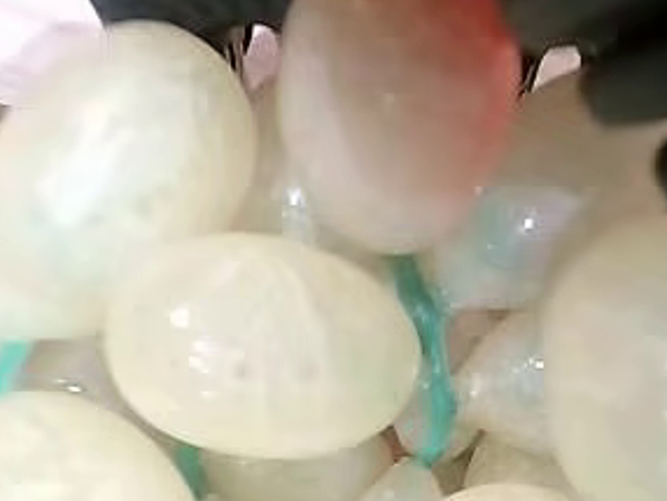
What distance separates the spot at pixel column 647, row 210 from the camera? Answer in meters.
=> 0.067 meters
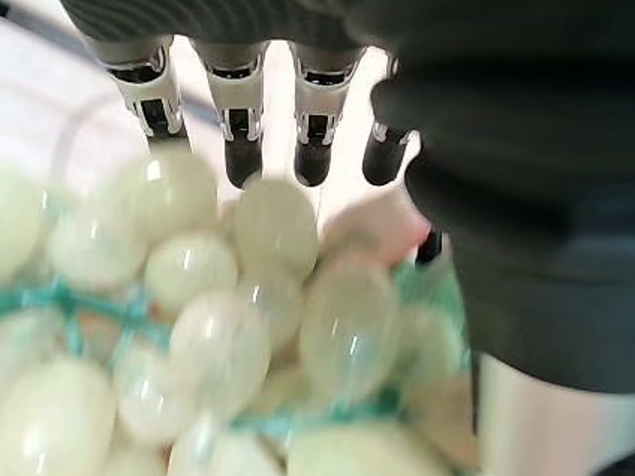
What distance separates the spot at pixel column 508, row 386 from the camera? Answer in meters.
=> 0.068 meters
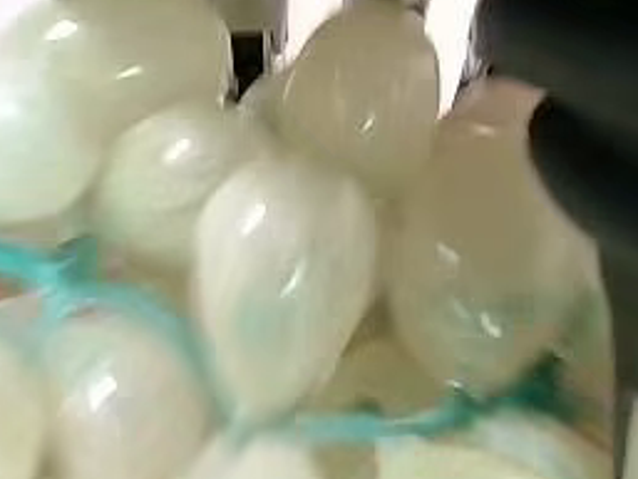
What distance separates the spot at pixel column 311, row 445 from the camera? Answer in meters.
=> 0.087 meters
